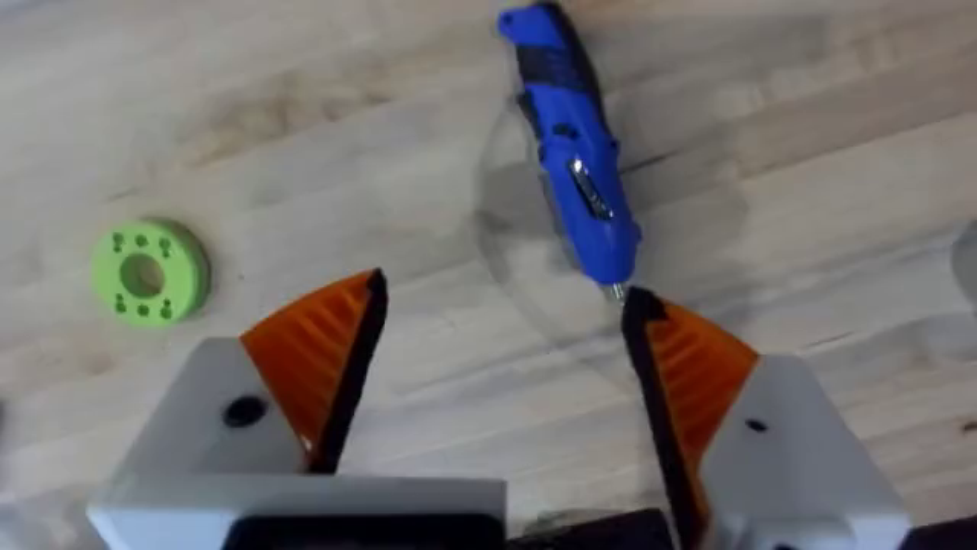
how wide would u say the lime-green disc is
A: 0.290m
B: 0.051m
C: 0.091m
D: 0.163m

C: 0.091m

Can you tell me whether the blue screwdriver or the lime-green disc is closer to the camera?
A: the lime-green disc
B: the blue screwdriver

B: the blue screwdriver

